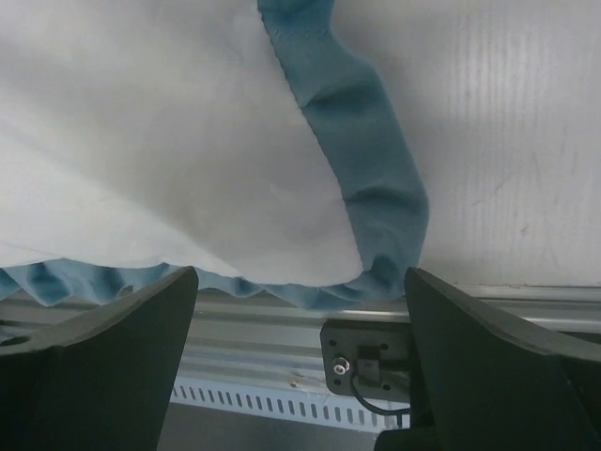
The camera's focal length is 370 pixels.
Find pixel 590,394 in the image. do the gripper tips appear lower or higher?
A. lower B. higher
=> B.
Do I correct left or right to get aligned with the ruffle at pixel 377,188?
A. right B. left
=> A.
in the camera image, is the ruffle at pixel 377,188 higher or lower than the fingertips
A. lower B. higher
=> B.
